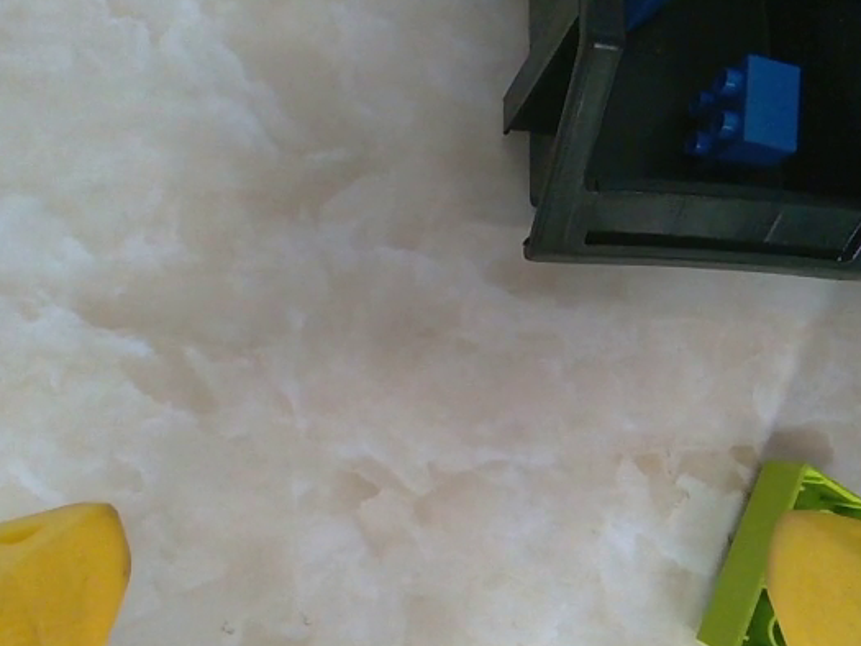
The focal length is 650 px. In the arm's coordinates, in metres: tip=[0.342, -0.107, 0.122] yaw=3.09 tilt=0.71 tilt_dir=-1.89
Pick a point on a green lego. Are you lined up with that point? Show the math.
Green lego: pixel (738, 628)
Spot straight below the gripper: (366, 492)
Error right in the image ≈ 0.109 m
Error up in the image ≈ -0.038 m
Image right, in the arm's axes = (cos(yaw), sin(yaw)) = (cos(3.09), sin(3.09)) = (-0.999, 0.052)
Image up, in the arm's axes = (-sin(yaw), cos(yaw)) = (-0.052, -0.999)
Move = error right × image right + error up × image up = 0.109 × (-0.999, 0.052) + (-0.038) × (-0.052, -0.999) = (-0.107, 0.044) m
Goal = tip + move = (0.342, -0.107) + (-0.107, 0.044) = (0.235, -0.063) m
Length of the move = √((-0.107)² + 0.044²) = 0.116 m
Lined up (within 0.02 m)? 0.116 ≥ 0.02, so no
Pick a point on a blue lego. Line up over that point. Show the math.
Blue lego: pixel (750, 112)
Spot straight below the gripper: (366, 492)
Error right in the image ≈ 0.115 m
Error up in the image ≈ 0.120 m
Image right, in the arm's axes = (cos(yaw), sin(yaw)) = (cos(3.09), sin(3.09)) = (-0.999, 0.052)
Image up, in the arm's axes = (-sin(yaw), cos(yaw)) = (-0.052, -0.999)
Move = error right × image right + error up × image up = 0.115 × (-0.999, 0.052) + 0.120 × (-0.052, -0.999) = (-0.121, -0.114) m
Goal = tip + move = (0.342, -0.107) + (-0.121, -0.114) = (0.221, -0.221) m
Length of the move = √((-0.121)² + (-0.114)²) = 0.166 m
Lined up before moving (within 0.02 m)? 0.166 ≥ 0.02, so no
